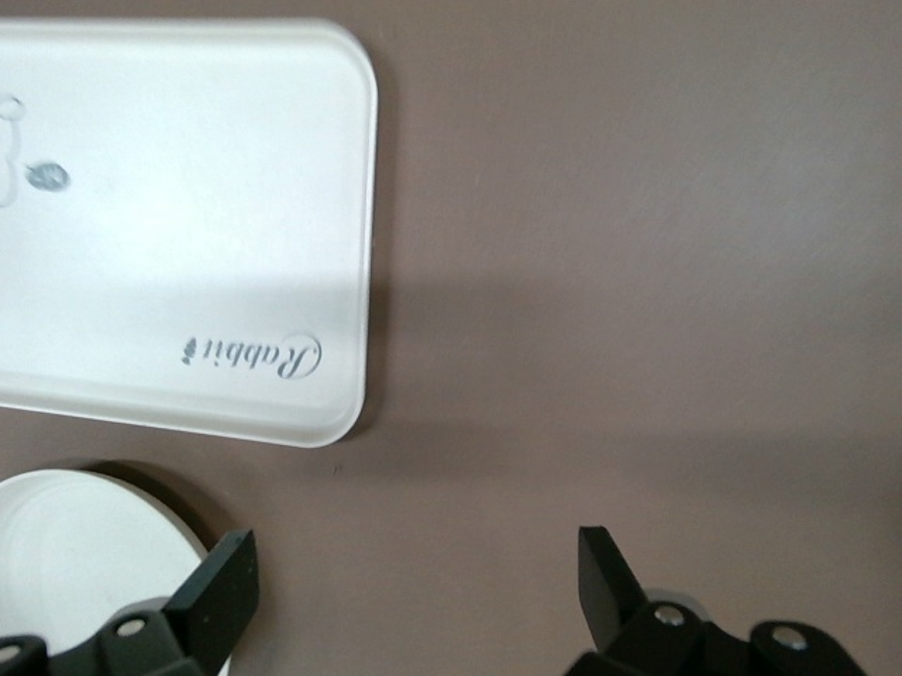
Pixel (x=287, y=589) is 0 mm above the table.
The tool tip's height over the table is 135 mm.
